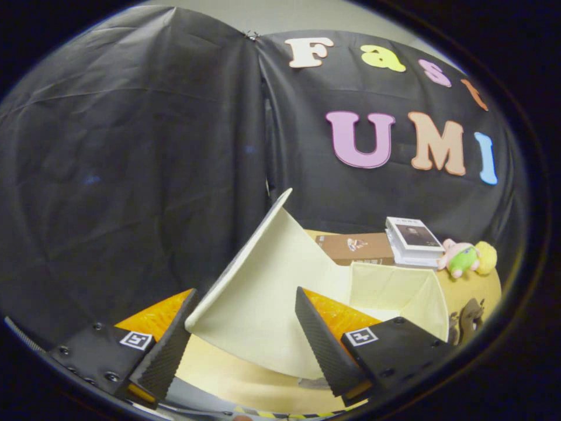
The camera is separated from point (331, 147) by 895 mm.
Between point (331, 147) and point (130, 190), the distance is 875 mm.
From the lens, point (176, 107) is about 449 mm away.
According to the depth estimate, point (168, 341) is 58 mm from the camera.
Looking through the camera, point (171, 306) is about 96 mm away.
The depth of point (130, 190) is 372 mm.
